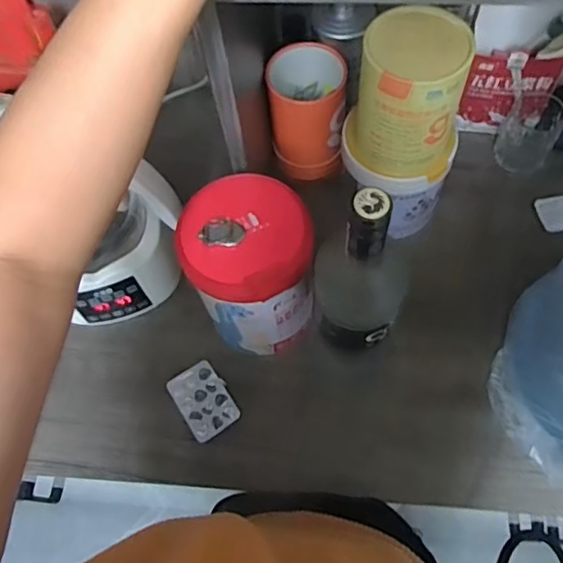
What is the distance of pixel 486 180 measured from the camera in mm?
762

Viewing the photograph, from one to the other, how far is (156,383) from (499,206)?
1.675ft

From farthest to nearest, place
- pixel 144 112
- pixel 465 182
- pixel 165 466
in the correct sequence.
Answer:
pixel 465 182
pixel 165 466
pixel 144 112

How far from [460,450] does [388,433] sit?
0.080 meters

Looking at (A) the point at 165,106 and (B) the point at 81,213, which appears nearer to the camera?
(B) the point at 81,213

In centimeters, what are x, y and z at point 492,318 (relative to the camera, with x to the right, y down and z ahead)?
(24.9, 4.3, 65.1)

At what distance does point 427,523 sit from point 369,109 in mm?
545

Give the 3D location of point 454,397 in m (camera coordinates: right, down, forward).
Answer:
(0.197, 0.133, 0.632)

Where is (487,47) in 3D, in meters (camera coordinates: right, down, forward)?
(0.262, -0.298, 0.698)

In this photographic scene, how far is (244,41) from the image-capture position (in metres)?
0.714

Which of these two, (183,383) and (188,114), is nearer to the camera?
(183,383)

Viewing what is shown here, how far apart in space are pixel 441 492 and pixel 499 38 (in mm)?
550

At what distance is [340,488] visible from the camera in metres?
0.631

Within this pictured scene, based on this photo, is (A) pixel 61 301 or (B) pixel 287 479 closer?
(A) pixel 61 301

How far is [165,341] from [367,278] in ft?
1.076

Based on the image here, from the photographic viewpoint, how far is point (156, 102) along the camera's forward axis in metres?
0.297

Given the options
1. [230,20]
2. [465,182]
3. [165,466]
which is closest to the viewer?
[165,466]

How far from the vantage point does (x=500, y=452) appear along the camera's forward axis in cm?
59.9

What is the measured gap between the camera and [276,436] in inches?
25.36

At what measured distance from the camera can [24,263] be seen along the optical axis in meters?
0.288

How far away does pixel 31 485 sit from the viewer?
2.586ft

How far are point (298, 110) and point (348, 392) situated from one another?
1.129ft

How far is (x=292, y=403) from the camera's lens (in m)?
0.650
